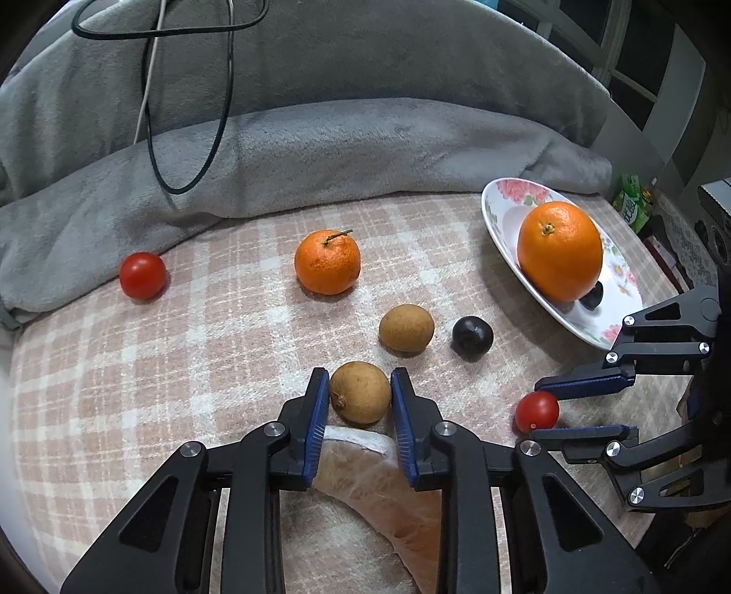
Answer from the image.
round tan-brown fruit in frame:
Yes.
pixel 264,95 depth value:
16.1 centimeters.
stemmed tangerine in view:
Yes.
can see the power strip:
No.
pixel of the dark purple plum:
472,332
depth order pixel 521,246 vs pixel 500,222 - farther:
Pixel 500,222.
pixel of the pink plaid cloth:
183,366
